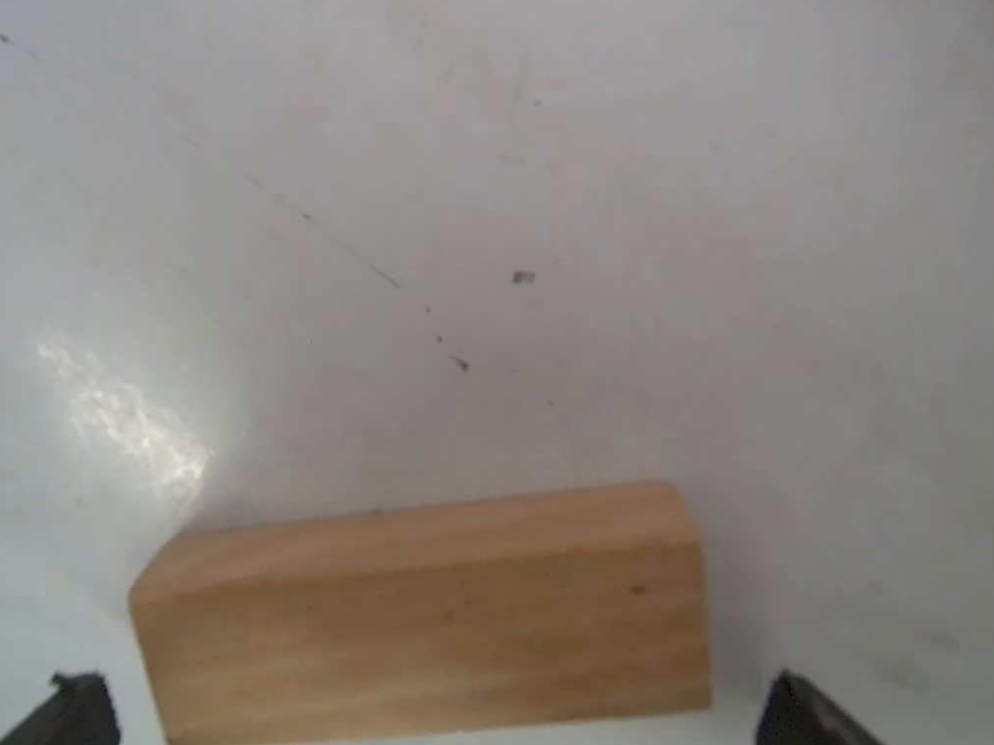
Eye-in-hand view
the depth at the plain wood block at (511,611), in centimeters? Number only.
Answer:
8
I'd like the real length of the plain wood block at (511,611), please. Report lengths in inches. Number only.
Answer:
3
